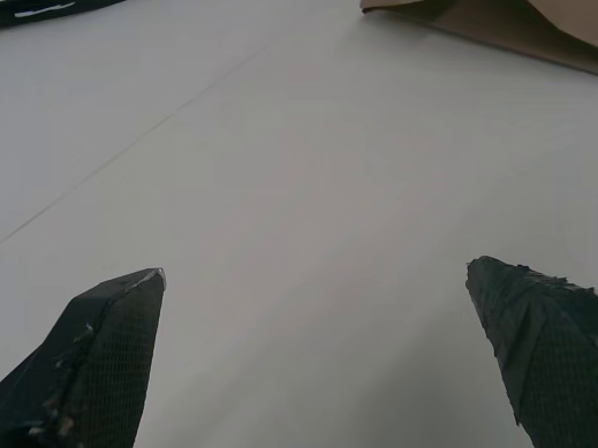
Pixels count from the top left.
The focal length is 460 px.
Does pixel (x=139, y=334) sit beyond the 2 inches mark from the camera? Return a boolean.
true

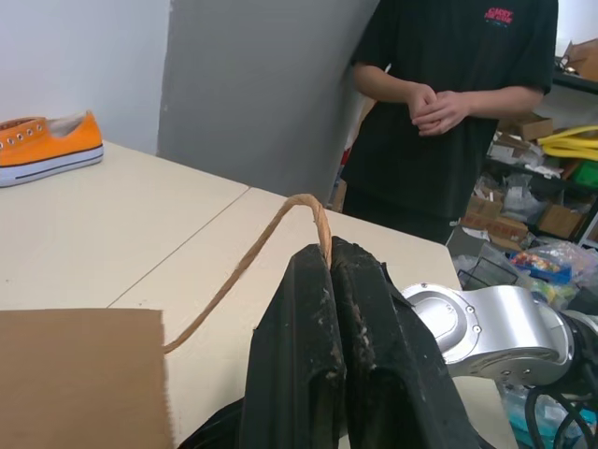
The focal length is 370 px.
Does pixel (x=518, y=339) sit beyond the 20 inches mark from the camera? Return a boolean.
false

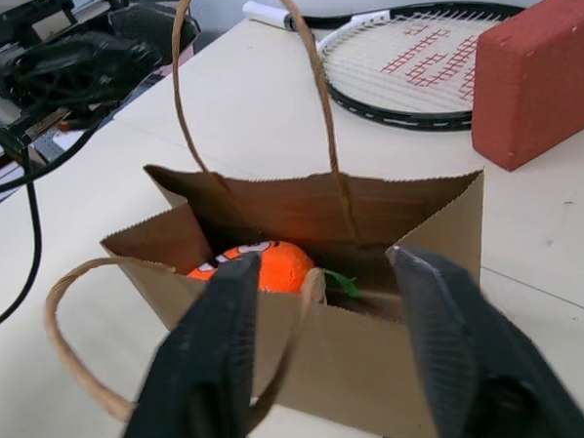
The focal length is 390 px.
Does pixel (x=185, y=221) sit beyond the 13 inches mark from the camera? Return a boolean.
false

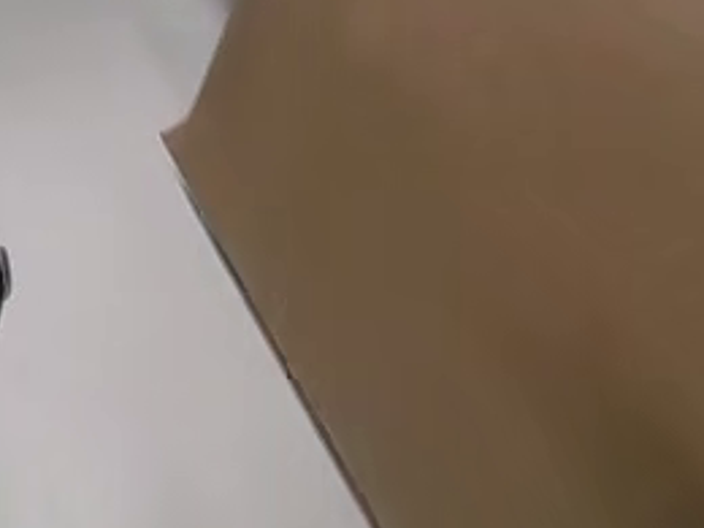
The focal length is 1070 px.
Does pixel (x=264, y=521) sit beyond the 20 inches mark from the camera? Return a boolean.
false

